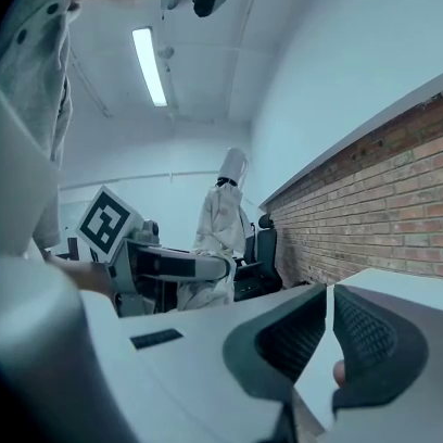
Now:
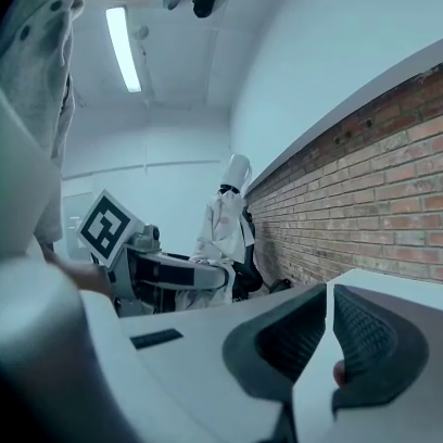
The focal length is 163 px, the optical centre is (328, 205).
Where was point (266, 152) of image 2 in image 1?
[289, 165]
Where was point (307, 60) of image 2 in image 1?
[326, 86]
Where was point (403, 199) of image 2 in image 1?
[409, 207]
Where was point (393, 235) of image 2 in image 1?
[402, 237]
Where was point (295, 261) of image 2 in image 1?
[315, 264]
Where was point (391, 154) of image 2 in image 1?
[399, 170]
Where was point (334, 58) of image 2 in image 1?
[350, 87]
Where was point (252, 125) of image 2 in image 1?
[274, 140]
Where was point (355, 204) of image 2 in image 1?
[369, 212]
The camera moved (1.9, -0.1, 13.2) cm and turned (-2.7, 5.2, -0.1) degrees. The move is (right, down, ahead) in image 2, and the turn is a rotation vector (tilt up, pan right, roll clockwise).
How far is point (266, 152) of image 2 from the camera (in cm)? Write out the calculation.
In image 1: (289, 165)
Lens distortion: small
Corrected for the turn = (289, 165) rotated by (2.7, -5.2, 0.1) degrees = (272, 155)
Disparity in x = 272 - 266 = 6 px, too small to triangulate
Estimated depth ≈ 116.8 cm
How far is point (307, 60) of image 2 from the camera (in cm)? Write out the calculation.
In image 1: (326, 86)
Lens distortion: too large to triangulate
Estimated depth ≈ 65.6 cm
